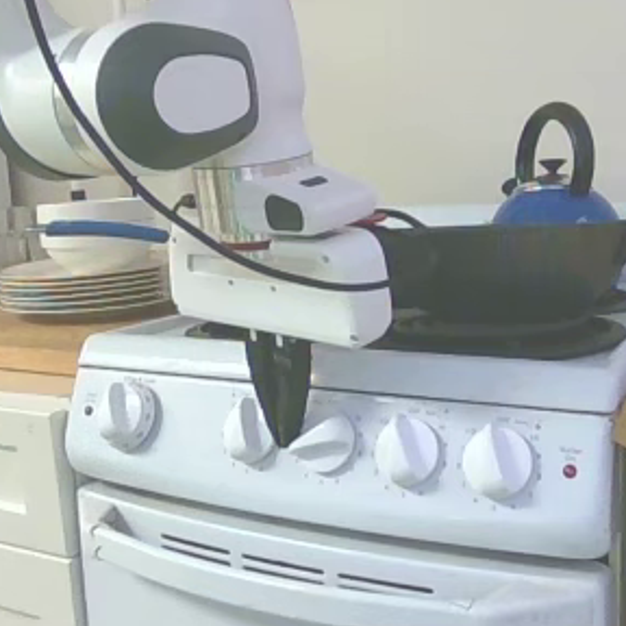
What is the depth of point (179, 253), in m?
0.67
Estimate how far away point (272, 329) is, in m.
0.63
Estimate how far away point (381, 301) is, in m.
0.57
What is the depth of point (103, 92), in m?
0.48
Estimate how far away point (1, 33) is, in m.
0.55
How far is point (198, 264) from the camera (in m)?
0.66
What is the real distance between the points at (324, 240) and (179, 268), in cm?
16.7
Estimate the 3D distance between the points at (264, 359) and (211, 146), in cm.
18.7
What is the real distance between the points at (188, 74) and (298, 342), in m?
0.21
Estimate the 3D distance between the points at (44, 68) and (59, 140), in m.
0.04
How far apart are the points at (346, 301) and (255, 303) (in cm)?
9.3
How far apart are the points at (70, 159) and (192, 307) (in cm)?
17.4
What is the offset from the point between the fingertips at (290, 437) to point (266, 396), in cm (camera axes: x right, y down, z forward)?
-1.7, -3.3, -1.1
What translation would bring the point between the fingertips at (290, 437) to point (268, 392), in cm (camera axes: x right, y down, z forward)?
-1.5, -3.7, -1.4
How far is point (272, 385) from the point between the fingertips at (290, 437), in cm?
4.7
